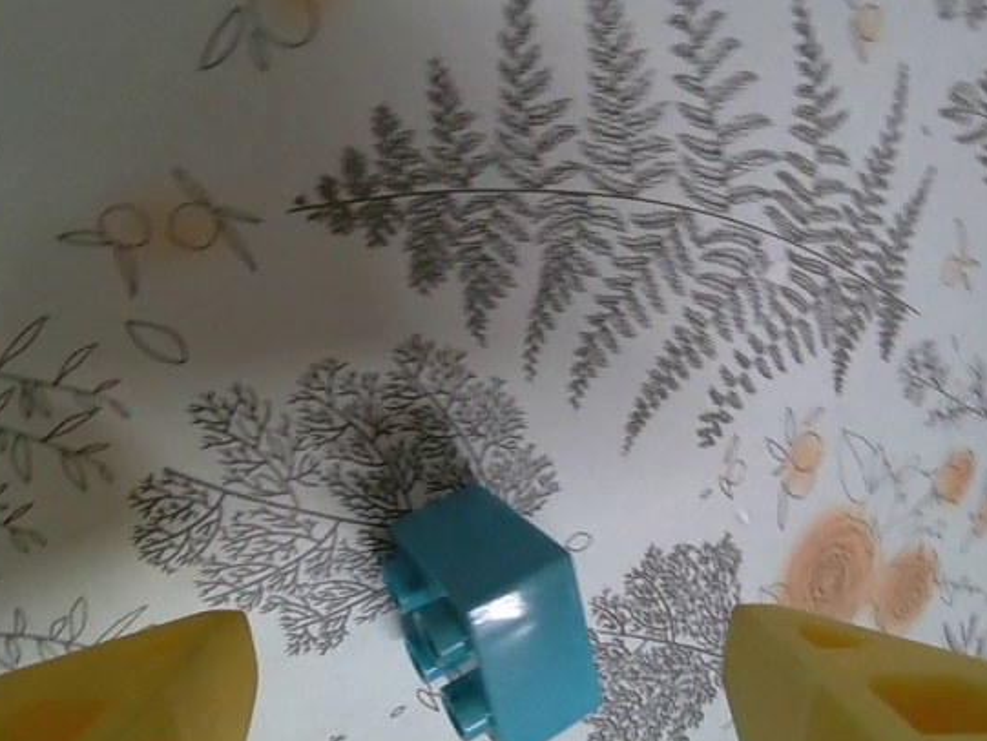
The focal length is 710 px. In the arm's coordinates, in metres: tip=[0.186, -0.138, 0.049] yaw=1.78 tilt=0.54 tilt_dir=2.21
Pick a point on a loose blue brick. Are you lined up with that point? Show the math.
Loose blue brick: at (493, 619)
Going straight down, the gripper lands at: (446, 593)
Error right in the picture: about 0.004 m
Error up in the picture: about -0.003 m
Picture right, in the arm's axes = (cos(yaw), sin(yaw)) = (cos(1.78), sin(1.78)) = (-0.208, 0.978)
Picture up, in the arm's axes = (-sin(yaw), cos(yaw)) = (-0.978, -0.208)
Move = error right * picture right + error up * picture up = 0.004 * (-0.208, 0.978) + (-0.003) * (-0.978, -0.208) = (0.002, 0.005) m
Target = tip + move = (0.186, -0.138) + (0.002, 0.005) = (0.188, -0.133) m
Distance to move = sqrt(0.002^2 + 0.005^2) = 0.005 m
Lined up (within 0.02 m)? 0.005 < 0.02, so yes
